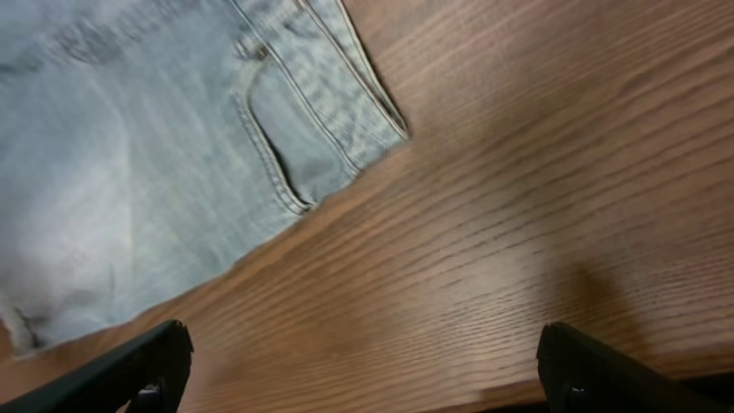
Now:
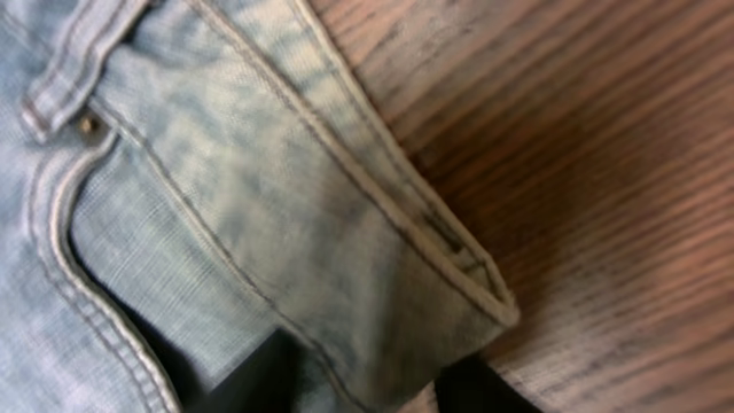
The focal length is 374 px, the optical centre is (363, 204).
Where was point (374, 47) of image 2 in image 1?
[370, 37]
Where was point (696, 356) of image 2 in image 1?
[470, 165]
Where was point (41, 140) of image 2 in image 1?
[244, 55]
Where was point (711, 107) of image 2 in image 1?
[477, 73]
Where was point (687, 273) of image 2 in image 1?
[468, 133]
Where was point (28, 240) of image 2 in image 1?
[231, 94]
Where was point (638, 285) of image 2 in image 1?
[453, 136]
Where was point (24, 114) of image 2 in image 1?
[237, 44]
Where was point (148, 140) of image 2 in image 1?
[285, 61]
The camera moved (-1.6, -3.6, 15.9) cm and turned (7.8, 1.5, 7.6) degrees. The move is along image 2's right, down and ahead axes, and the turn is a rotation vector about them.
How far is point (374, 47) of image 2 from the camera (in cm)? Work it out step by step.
In image 1: (370, 37)
Lens distortion: small
With the camera's turn undone = (370, 37) rotated by (-7.8, -1.5, -7.6) degrees = (342, 96)
Disparity in y = 96 - 47 = 49 px
Pixels from centre = 96 - 204 = -108 px
Depth = (focal length * move down - pixels from centre * move ahead) / disparity = (374 * (-3.6) - (-108) * 15.9) / 49 = (-1346.4 - (-1717.2)) / 49 = 370.8 / 49 = 7.6 cm
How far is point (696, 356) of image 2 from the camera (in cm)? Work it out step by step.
In image 1: (470, 165)
Lens distortion: small
With the camera's turn undone = (470, 165) rotated by (-7.8, -1.5, -7.6) degrees = (456, 203)
Disparity in x = 456 - 696 = -240 px
Pixels from centre = 456 - 363 = 93 px
Depth = (focal length * move right - pixels from centre * move ahead) / disparity = (374 * (-1.6) - 93 * 15.9) / (-240) = (-598.4 - 1478.7) / (-240) = -2077.1 / (-240) = 8.7 cm
